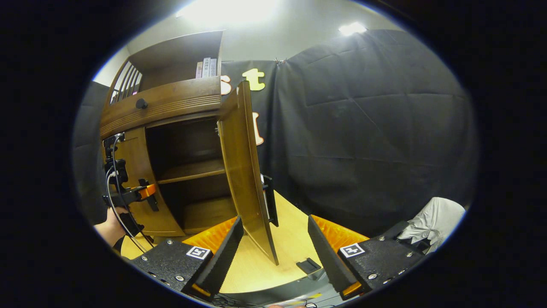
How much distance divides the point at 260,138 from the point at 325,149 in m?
0.541

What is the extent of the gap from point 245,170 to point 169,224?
482 millimetres

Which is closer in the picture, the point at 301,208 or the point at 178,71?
the point at 178,71

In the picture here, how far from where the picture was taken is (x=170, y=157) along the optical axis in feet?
2.007

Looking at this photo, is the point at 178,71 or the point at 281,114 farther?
the point at 281,114

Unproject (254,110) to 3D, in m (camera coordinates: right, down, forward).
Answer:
(-0.162, -0.435, 1.047)

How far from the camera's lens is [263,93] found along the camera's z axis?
1047mm

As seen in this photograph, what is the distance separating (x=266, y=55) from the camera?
980 millimetres

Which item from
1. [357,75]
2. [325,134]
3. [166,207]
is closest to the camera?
[166,207]

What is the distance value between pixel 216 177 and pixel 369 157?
85.7 centimetres

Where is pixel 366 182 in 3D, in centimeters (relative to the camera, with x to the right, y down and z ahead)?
(47.6, 14.5, 58.5)

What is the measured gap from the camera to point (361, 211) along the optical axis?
0.607 m

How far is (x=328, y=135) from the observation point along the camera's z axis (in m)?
0.742

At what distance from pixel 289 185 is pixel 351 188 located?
56.8cm

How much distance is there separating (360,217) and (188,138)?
1.097 m

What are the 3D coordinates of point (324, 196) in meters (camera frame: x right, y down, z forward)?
(0.329, 0.289, 0.818)

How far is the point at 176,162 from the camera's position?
631mm

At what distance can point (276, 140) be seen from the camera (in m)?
1.137

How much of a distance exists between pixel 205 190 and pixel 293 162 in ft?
2.144

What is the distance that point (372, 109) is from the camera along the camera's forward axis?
499 mm

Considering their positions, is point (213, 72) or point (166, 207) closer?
point (166, 207)

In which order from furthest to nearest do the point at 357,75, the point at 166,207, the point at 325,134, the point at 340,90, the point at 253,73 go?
1. the point at 253,73
2. the point at 325,134
3. the point at 340,90
4. the point at 357,75
5. the point at 166,207

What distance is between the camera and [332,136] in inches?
28.43
